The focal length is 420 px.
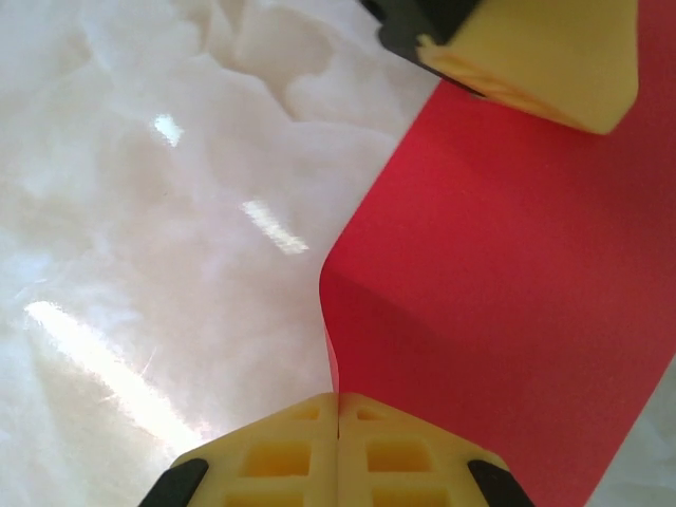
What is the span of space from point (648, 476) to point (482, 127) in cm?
11.2

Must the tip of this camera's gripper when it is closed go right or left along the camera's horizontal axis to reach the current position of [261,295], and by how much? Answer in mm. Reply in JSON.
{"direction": "left", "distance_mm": 23}

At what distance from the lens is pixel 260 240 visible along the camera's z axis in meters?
0.120

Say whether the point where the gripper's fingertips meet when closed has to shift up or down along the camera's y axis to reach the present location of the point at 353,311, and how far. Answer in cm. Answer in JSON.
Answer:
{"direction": "up", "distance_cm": 2.0}

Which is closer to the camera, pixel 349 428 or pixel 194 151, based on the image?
pixel 349 428

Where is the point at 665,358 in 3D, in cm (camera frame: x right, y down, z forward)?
(9.5, 2.9, 12.0)

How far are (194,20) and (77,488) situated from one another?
0.141m

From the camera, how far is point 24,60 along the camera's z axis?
12.1cm

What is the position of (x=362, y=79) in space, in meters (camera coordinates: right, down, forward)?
(0.007, -0.052, 0.121)

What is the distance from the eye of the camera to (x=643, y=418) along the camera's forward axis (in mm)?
119

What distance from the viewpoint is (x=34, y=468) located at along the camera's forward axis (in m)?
0.119

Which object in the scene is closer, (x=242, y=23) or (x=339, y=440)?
(x=339, y=440)

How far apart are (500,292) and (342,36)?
8.7 cm

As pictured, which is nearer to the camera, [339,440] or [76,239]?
[339,440]

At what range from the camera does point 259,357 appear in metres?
0.120

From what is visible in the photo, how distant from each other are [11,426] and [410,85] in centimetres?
15.3

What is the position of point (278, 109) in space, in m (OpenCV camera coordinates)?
(-0.017, -0.043, 0.121)

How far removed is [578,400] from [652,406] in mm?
22

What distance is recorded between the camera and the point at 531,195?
119 mm

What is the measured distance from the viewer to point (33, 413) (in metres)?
0.119

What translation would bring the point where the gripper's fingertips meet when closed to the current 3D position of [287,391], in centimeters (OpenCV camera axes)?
(-1.5, 0.3, 2.6)

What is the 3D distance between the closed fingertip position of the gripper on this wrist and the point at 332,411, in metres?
0.014

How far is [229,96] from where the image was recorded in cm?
12.1

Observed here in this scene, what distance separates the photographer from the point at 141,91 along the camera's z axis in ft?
0.397
